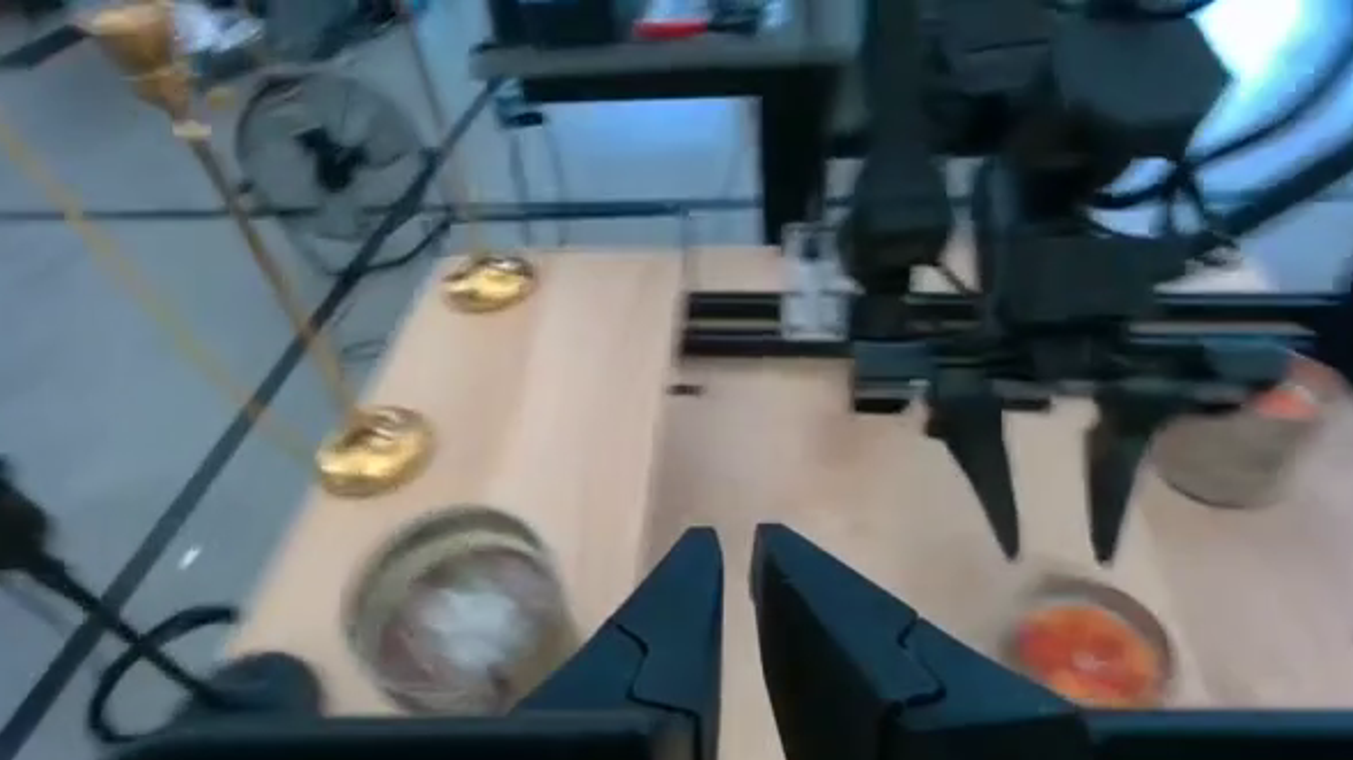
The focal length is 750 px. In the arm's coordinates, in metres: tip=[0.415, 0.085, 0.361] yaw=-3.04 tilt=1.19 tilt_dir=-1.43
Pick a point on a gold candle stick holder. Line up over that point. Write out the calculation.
Gold candle stick holder: pixel (373, 455)
Where the gripper would land: below the image
Offset right in the image ≈ -0.192 m
Offset up in the image ≈ 0.229 m
Image right, in the arm's axes = (cos(yaw), sin(yaw)) = (cos(-3.04), sin(-3.04)) = (-0.995, -0.101)
Image up, in the arm's axes = (-sin(yaw), cos(yaw)) = (0.101, -0.995)
Move = offset right × image right + offset up × image up = -0.192 × (-0.995, -0.101) + 0.229 × (0.101, -0.995) = (0.214, -0.208) m
Goal = tip + move = (0.415, 0.085) + (0.214, -0.208) = (0.629, -0.123) m
Distance to move = √(0.214² + (-0.208)²) = 0.298 m
Already lined up (within 0.02 m)? 0.298 ≥ 0.02, so no
